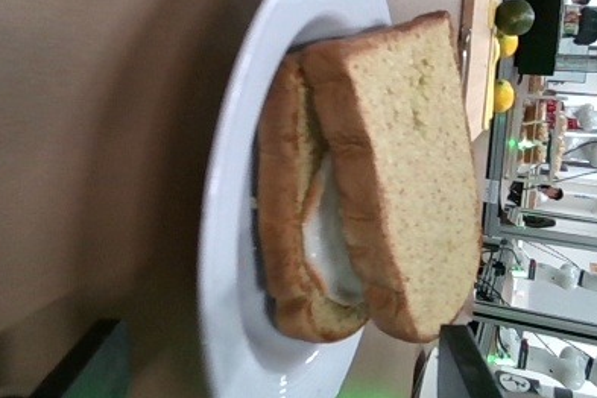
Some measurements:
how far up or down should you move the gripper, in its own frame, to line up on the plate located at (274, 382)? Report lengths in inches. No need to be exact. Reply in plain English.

The gripper's vertical error to the plate located at (274, 382), expressed in its own frame, is 2 in down.

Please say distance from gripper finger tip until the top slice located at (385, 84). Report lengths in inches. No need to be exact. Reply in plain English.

Straight-line range from the fingertips to the top slice located at (385, 84): 5 in.

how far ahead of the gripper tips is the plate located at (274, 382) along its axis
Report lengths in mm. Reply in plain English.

The gripper's remaining advance to be level with the plate located at (274, 382) is 73 mm.

